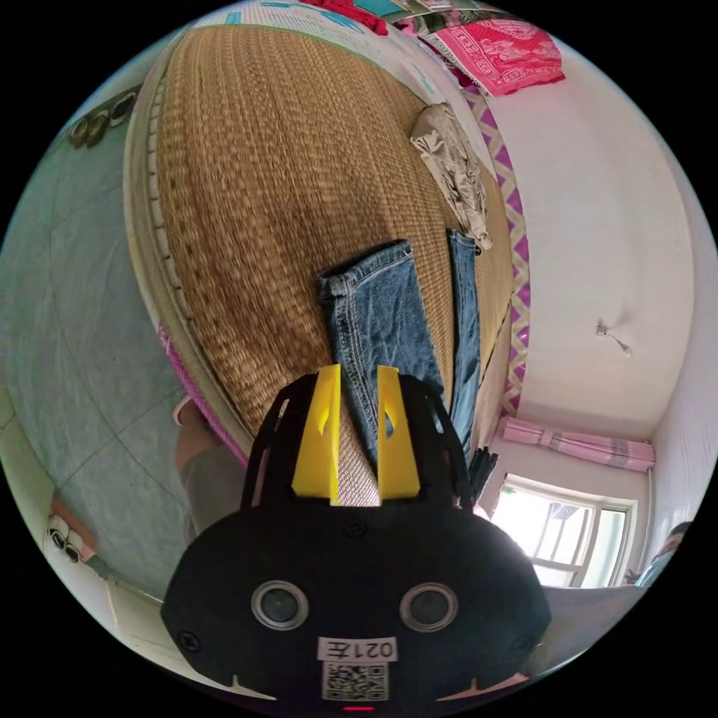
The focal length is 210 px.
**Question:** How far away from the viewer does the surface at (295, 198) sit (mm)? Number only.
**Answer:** 141

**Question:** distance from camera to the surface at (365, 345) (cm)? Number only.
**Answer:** 21.5

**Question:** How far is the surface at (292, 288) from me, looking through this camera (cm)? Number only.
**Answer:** 15.6

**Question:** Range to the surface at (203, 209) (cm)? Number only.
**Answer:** 9.2

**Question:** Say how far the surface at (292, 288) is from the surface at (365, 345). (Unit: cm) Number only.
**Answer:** 9.3

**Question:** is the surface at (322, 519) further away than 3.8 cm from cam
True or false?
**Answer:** True.

